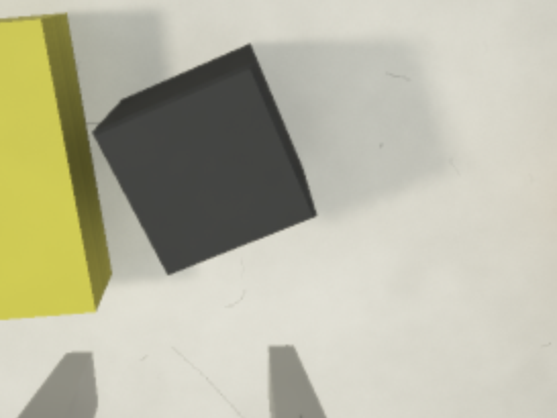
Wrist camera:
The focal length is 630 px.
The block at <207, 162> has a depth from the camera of 20 centimetres.
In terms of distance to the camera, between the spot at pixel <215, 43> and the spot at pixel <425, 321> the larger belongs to the spot at pixel <425, 321>.
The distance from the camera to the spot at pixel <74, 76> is 23 centimetres.
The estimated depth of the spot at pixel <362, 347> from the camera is 29 centimetres.
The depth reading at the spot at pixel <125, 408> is 30 centimetres.
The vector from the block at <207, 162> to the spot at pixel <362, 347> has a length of 13 centimetres.
